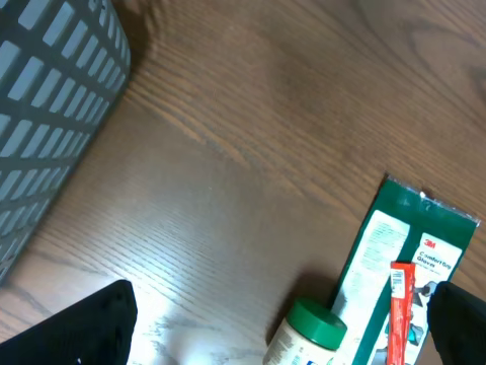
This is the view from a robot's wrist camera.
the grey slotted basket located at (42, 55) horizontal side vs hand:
left
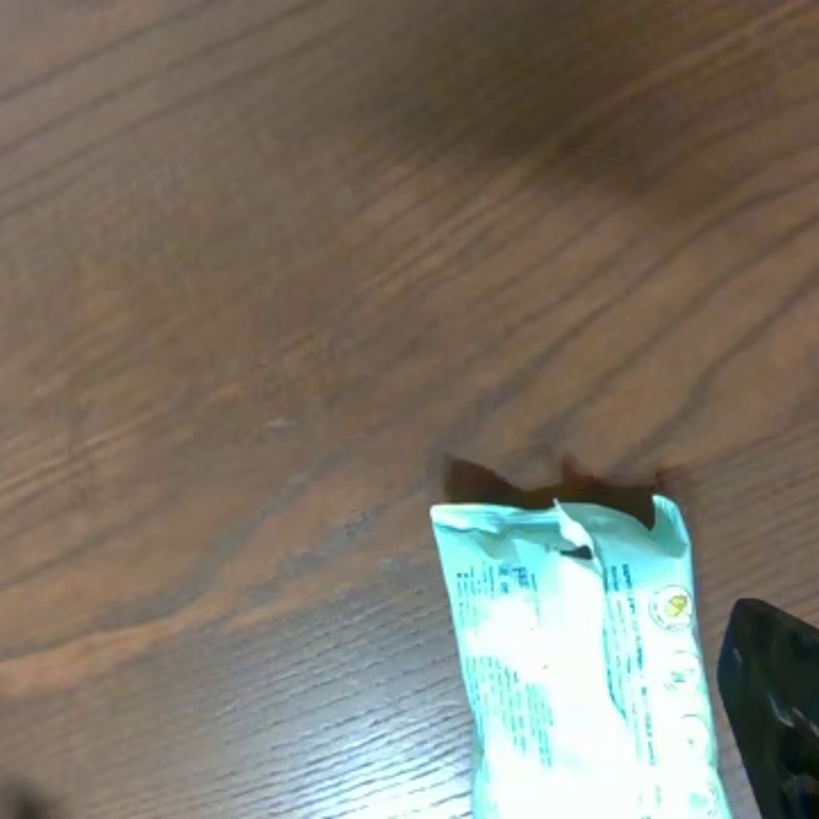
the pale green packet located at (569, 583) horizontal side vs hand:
right
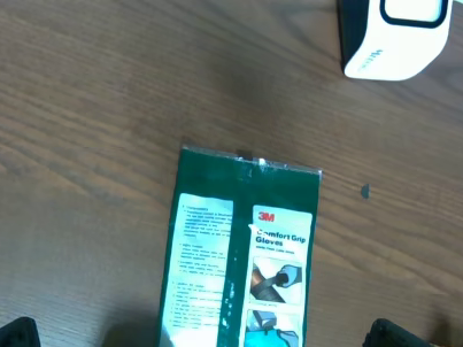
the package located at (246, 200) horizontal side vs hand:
right
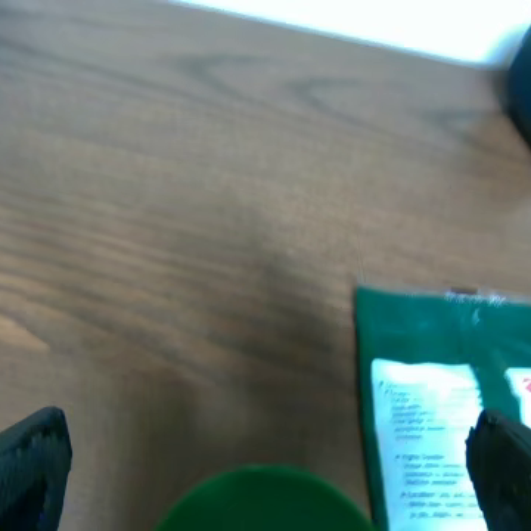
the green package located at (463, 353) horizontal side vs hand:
right
